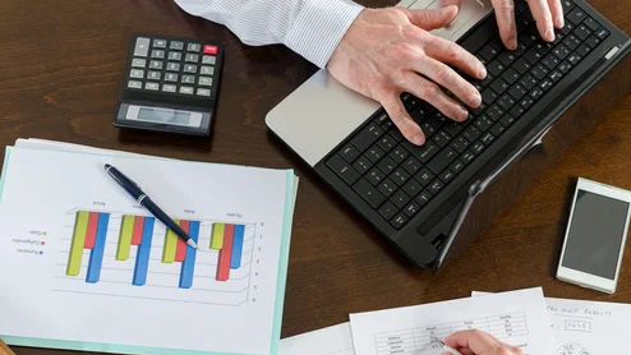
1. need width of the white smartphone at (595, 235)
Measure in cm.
About 6.4 cm.
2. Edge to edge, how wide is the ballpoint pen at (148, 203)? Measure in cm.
It's about 1.1 cm across.
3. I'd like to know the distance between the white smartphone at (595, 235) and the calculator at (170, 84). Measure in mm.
Approximately 490 mm.
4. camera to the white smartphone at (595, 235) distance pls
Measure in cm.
It's roughly 123.3 cm from the lens.
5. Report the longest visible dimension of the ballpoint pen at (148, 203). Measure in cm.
Maybe 13.0 cm.
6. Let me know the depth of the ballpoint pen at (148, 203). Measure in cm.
It's about 119.0 cm away.
